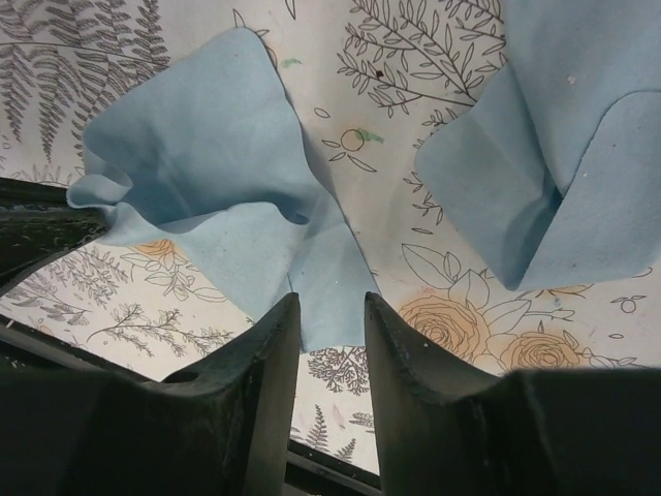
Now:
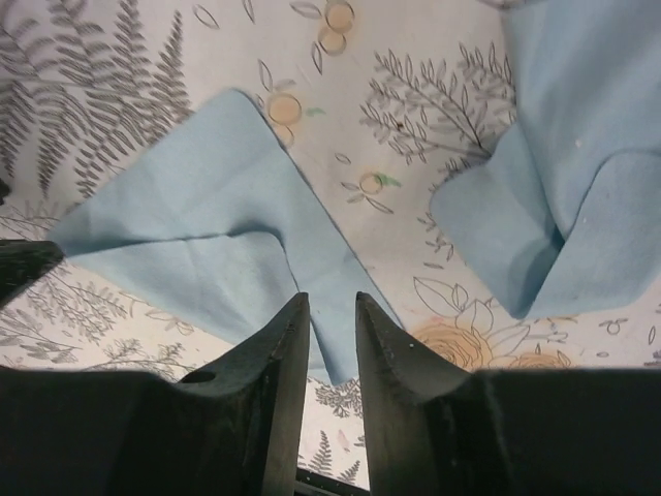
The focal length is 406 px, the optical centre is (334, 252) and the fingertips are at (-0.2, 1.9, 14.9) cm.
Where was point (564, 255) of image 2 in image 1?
[561, 217]
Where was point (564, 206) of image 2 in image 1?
[561, 159]
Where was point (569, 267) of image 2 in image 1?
[567, 230]
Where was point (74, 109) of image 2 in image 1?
[67, 70]
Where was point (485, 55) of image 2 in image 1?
out of view
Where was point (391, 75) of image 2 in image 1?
[368, 17]
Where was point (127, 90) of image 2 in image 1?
[112, 49]
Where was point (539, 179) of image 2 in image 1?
[532, 128]
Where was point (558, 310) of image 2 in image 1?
[554, 280]
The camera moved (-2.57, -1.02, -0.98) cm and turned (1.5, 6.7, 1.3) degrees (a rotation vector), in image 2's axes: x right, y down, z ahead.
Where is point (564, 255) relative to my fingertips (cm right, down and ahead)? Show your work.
In image 1: (561, 217)
Lens distortion: small
Without the rotation = (561, 217) rotated by (-1.5, -6.7, -1.3) degrees = (501, 225)
Shift in x = 501 − 564 = -63 px
Pixels from centre = 501 − 334 = 167 px
Depth = (focal length × move right − pixels from centre × move ahead) / shift = (406 × (-2.57) − 167 × (-0.98)) / (-63) = (-1043.42 − (-163.66)) / (-63) = -879.76 / (-63) = 14.0 cm
Right of the camera = (x − centre x) × depth / focal length = (564 − 334) × 14.0 / 406 = 7.9 cm
Down from the camera = (y − centre y) × depth / focal length = (255 − 252) × 14.0 / 406 = 0.1 cm
Offset = (right, down, depth) − fingertips = (7.9, 0.1, 14.0) − (-0.2, 1.9, 14.9) = (8.1, -1.8, -0.9) cm
If I closed now, would that point be between the fingertips? no
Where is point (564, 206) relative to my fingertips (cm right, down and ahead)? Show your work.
In image 1: (561, 159)
Lens distortion: small
Without the rotation = (561, 159) rotated by (-1.5, -6.7, -1.3) degrees = (499, 171)
Shift in x = 499 − 564 = -65 px
Pixels from centre = 499 − 334 = 165 px
Depth = (focal length × move right − pixels from centre × move ahead) / shift = (406 × (-2.57) − 165 × (-0.98)) / (-65) = (-1043.42 − (-161.7)) / (-65) = -881.72 / (-65) = 13.6 cm
Right of the camera = (x − centre x) × depth / focal length = (564 − 334) × 13.6 / 406 = 7.7 cm
Down from the camera = (y − centre y) × depth / focal length = (206 − 252) × 13.6 / 406 = -1.5 cm
Offset = (right, down, depth) − fingertips = (7.7, -1.5, 13.6) − (-0.2, 1.9, 14.9) = (7.9, -3.4, -1.3) cm
If I closed now, would that point be between the fingertips? no
